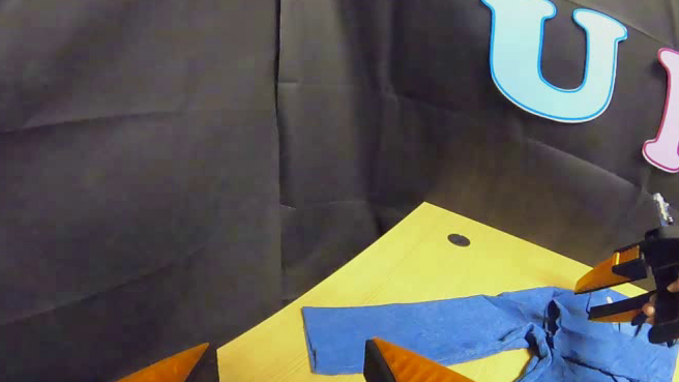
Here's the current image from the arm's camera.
Checking the point at (379, 0) against the point at (167, 154), the one with less depth is the point at (167, 154).
Between the point at (119, 25) and the point at (541, 228), the more distant from the lens is the point at (541, 228).
Between the point at (491, 184) and the point at (37, 154), the one that lies farther from the camera is the point at (491, 184).
Along the camera's viewing axis, the point at (87, 120) is 43.2 cm out.
In the real scene, the point at (167, 154) and the point at (541, 228) are separated by 88.8 cm, point to point.
